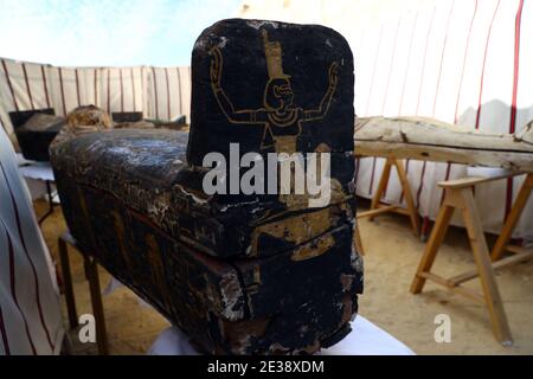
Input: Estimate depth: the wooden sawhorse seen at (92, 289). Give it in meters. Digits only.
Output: 2.647
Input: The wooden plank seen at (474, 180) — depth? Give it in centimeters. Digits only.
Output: 327.2
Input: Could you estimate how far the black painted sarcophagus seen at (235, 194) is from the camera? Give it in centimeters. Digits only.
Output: 152.9
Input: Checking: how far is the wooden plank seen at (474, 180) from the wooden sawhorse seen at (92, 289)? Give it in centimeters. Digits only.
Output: 215.4
